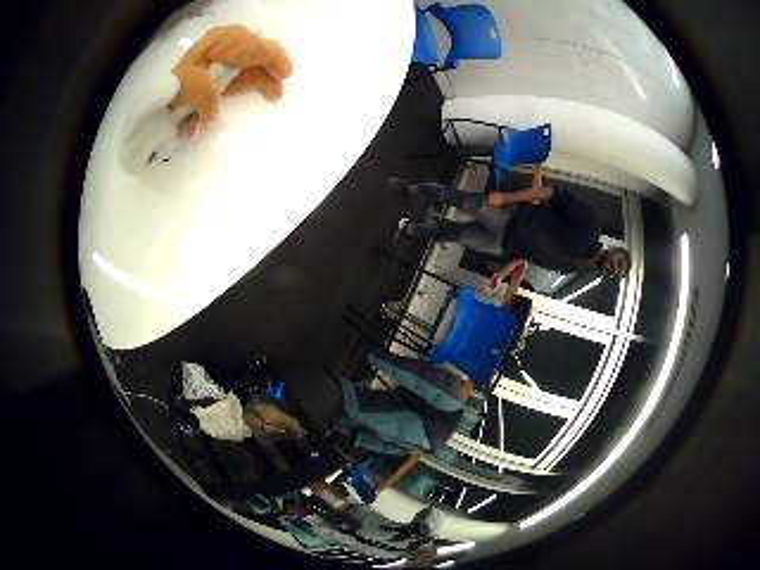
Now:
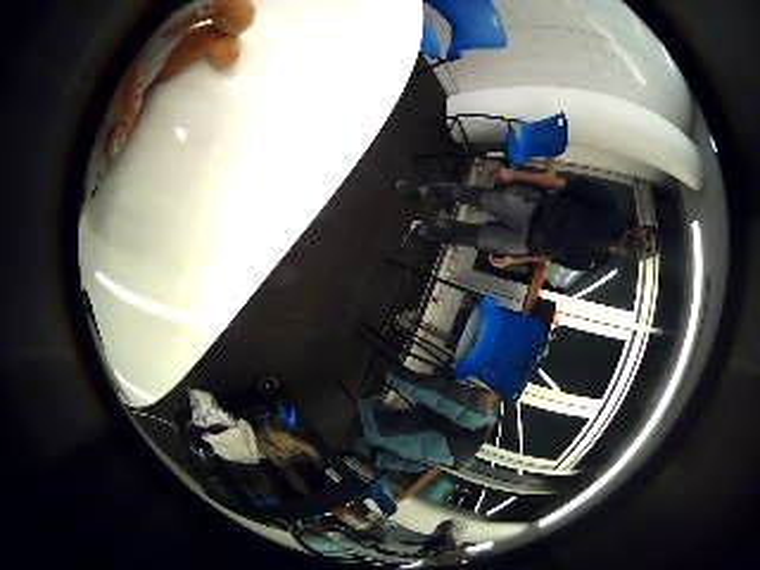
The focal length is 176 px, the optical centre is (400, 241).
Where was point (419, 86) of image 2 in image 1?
[416, 89]
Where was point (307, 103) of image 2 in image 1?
[323, 129]
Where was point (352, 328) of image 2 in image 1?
[340, 313]
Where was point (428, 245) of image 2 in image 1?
[413, 242]
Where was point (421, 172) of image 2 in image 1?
[416, 170]
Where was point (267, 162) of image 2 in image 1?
[298, 166]
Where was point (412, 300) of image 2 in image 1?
[398, 291]
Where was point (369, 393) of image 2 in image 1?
[353, 377]
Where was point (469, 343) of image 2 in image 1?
[446, 329]
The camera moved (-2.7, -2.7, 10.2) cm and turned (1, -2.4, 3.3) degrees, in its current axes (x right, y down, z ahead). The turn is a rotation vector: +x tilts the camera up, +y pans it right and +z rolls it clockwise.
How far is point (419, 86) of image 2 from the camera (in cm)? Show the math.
Same point in image 1: (416, 89)
Lens distortion: too large to triangulate
Depth by eye ≈ 126.1 cm
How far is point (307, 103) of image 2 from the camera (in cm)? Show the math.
Same point in image 1: (323, 129)
Lens distortion: too large to triangulate
Depth by eye ≈ 11.8 cm
